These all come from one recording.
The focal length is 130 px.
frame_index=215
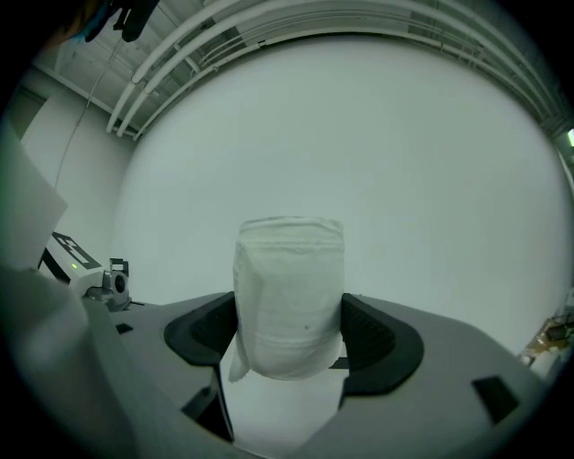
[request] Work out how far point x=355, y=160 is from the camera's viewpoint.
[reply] Approx. 10.1 inches
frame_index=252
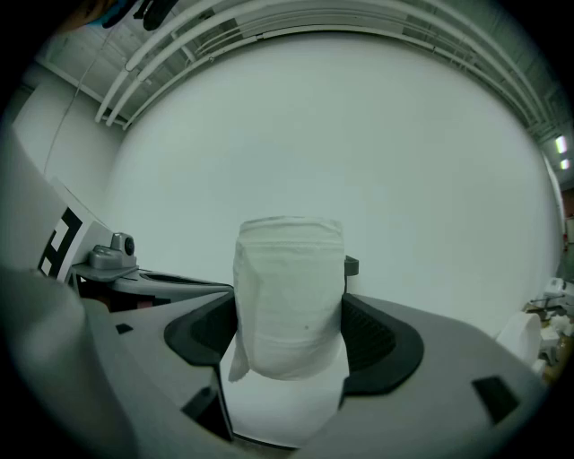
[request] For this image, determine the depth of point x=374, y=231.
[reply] Approx. 10.6 inches
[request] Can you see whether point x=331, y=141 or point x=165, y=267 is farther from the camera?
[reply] Point x=165, y=267
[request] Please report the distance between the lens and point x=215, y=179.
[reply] Approx. 14.6 inches
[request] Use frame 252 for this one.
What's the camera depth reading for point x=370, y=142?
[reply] Approx. 11.6 inches
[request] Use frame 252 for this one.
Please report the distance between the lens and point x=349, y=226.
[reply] Approx. 11.1 inches
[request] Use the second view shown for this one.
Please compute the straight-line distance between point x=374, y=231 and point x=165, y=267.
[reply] Approx. 25.7 inches
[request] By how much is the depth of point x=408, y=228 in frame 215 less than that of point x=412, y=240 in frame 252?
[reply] 1.6 inches
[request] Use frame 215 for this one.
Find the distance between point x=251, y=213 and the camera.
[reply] Approx. 12.0 inches
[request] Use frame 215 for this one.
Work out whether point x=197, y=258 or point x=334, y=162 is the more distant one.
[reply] Point x=197, y=258
